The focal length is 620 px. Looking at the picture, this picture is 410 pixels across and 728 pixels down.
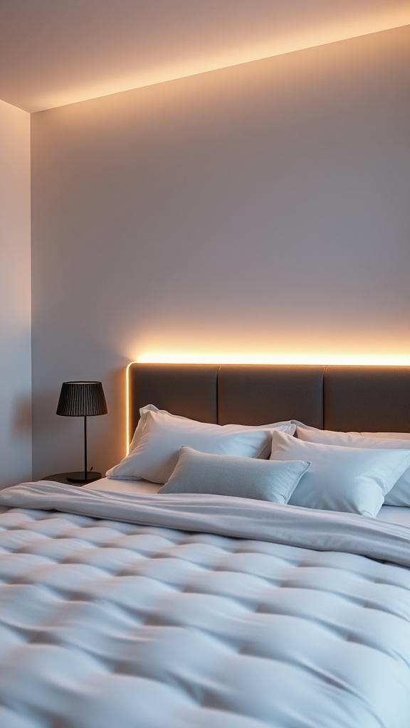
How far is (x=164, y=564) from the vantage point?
183 cm

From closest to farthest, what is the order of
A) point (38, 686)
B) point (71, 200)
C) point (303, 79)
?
1. point (38, 686)
2. point (303, 79)
3. point (71, 200)

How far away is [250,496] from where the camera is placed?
7.93 ft

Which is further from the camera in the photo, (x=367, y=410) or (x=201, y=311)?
(x=201, y=311)

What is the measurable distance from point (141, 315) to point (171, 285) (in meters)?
0.27

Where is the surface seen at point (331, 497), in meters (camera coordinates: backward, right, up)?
(-2.38, 0.49, -0.51)

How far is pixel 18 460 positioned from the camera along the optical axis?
4.05 metres

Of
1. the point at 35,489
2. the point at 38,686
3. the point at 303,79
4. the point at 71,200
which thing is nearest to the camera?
the point at 38,686

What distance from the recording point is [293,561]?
6.21 ft

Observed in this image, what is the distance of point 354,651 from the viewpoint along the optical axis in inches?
53.3

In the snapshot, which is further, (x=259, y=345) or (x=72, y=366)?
(x=72, y=366)

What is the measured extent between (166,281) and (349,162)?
3.99 ft

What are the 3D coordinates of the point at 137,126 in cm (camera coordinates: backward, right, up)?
(-371, -41, 142)

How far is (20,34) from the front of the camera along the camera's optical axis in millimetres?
3008

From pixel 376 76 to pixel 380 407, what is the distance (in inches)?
63.7

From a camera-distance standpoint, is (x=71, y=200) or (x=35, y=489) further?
(x=71, y=200)

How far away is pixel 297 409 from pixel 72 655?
1.97 m

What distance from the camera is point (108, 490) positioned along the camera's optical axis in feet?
8.45

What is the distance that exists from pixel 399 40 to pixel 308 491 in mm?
2191

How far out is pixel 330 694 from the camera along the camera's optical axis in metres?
1.20

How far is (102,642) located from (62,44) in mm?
2860

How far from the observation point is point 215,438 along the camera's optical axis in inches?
116

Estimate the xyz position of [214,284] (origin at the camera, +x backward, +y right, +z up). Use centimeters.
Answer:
(-348, 5, 45)
